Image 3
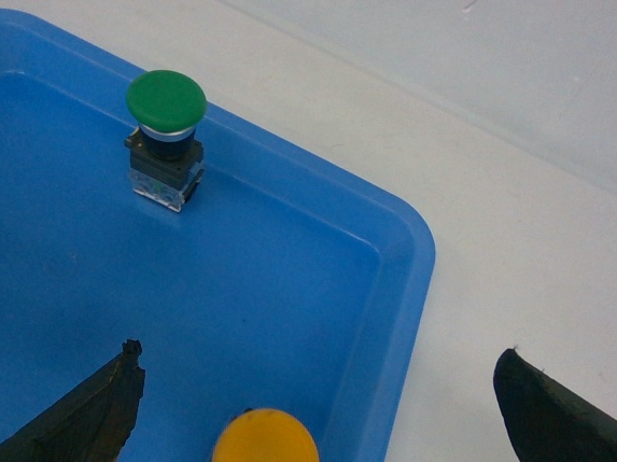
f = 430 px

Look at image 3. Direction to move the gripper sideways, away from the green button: right.
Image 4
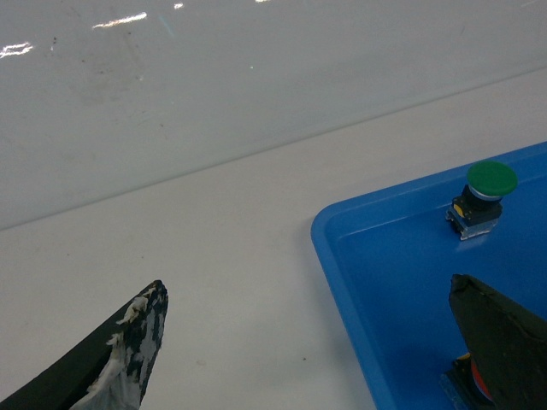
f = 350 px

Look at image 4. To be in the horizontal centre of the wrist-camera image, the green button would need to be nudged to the left.
